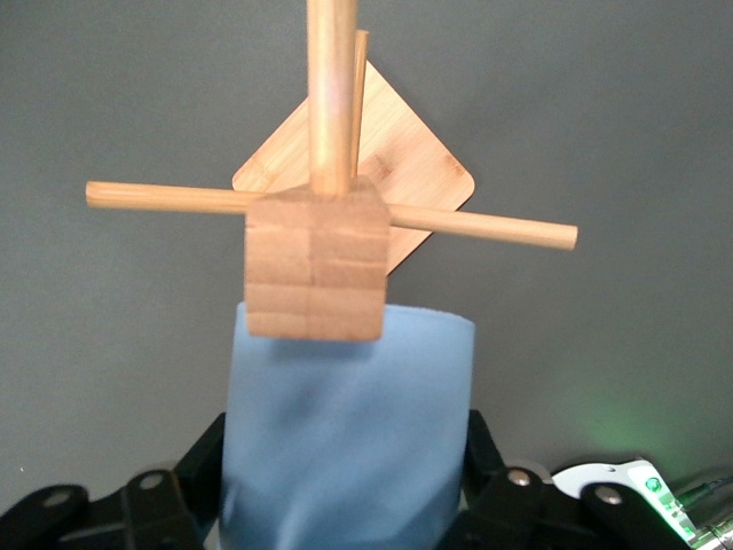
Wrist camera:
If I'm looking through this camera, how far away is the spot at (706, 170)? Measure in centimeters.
roughly 41.3 centimeters
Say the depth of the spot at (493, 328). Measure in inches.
roughly 17.5 inches
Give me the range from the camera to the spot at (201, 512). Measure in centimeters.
roughly 12.0 centimeters
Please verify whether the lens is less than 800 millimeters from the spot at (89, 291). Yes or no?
yes
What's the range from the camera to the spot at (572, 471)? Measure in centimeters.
roughly 47.2 centimeters
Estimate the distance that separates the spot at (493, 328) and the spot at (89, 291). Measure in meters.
roughly 0.396 meters
